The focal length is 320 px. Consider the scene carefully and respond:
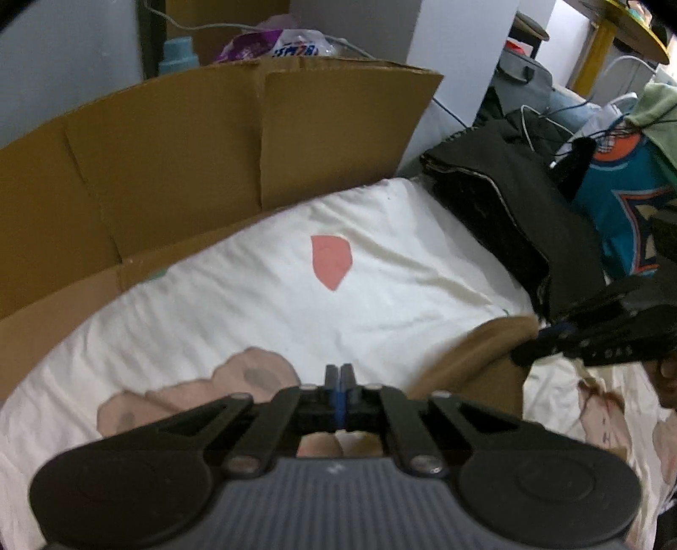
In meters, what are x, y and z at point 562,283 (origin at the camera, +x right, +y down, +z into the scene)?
(0.292, -0.008, 0.330)

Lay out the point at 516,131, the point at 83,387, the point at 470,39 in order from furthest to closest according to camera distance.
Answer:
1. the point at 516,131
2. the point at 470,39
3. the point at 83,387

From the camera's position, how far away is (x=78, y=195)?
9.48 inches

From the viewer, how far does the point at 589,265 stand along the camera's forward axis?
0.360 m

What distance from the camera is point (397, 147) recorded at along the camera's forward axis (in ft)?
1.362

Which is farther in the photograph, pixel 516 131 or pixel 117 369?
pixel 516 131

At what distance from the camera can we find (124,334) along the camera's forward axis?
0.866 feet

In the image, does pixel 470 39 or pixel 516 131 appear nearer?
pixel 470 39

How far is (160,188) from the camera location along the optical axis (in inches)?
11.91

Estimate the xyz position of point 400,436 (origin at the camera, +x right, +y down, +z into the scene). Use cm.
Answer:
(1.5, 3.4, 6.6)

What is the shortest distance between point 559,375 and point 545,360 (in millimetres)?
29

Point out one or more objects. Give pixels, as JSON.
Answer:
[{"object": "teal jersey", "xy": [614, 203]}]

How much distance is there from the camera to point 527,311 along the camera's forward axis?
1.155 ft

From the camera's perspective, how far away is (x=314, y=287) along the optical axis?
338mm

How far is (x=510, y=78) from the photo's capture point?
1.898 feet

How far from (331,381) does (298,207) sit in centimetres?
33.3

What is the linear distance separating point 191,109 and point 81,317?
27.0 cm
